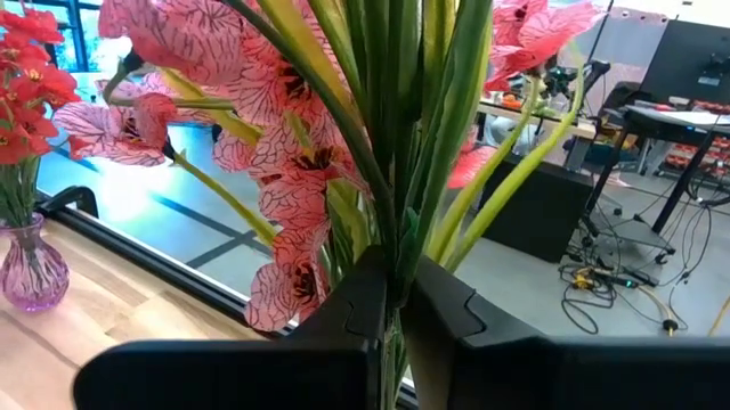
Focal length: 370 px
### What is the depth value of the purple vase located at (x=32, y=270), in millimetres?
Roughly 402 mm from the viewpoint.

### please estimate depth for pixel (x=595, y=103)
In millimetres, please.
2886 mm or so.

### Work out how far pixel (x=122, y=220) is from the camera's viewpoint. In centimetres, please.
Its depth is about 213.7 cm.

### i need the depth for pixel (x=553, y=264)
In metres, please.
Pixel (x=553, y=264) sits about 2.435 m away.

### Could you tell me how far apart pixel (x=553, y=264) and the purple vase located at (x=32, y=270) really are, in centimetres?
Roughly 262.4 cm.

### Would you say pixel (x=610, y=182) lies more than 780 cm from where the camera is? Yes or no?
no

